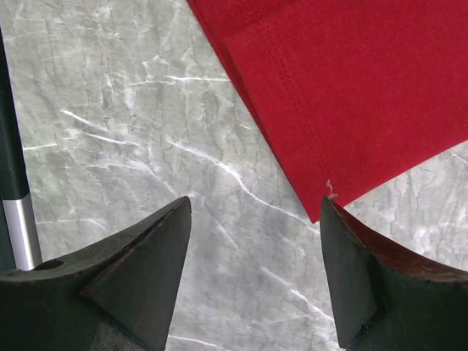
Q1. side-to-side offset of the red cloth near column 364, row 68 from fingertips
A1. 2.3 inches right.

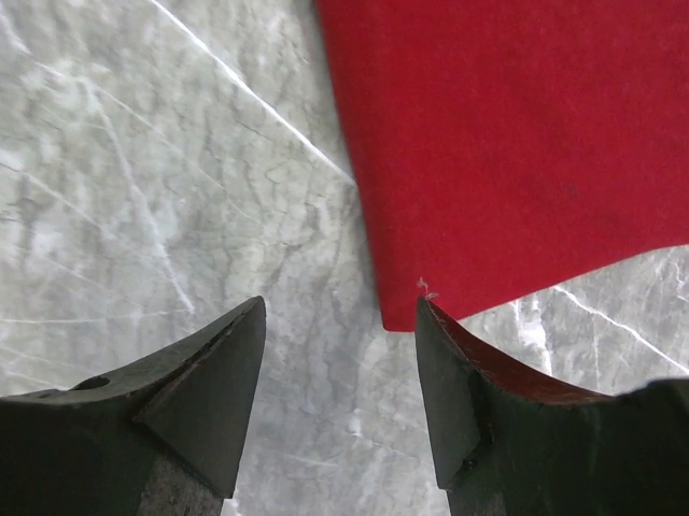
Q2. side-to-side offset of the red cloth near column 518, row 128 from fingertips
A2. 2.7 inches right.

